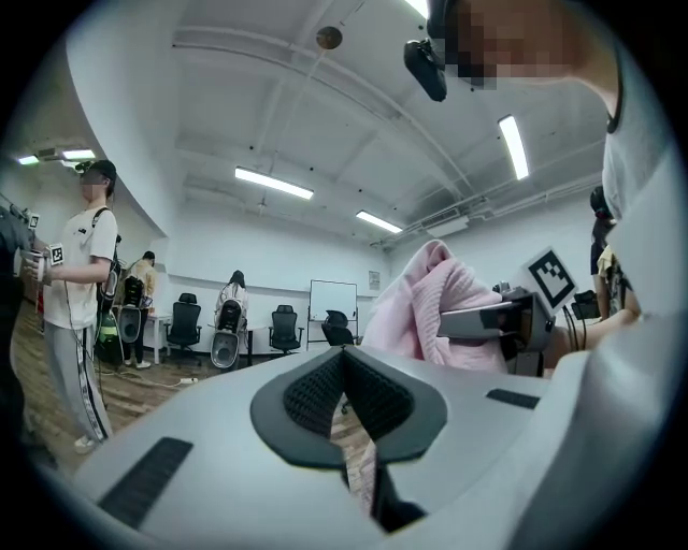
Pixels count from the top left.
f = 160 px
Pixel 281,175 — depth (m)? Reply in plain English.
The camera is 2.42 meters from pixel 281,175.
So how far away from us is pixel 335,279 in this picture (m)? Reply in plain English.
About 3.78 meters.
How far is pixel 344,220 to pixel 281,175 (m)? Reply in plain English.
My estimate is 1.76 meters.
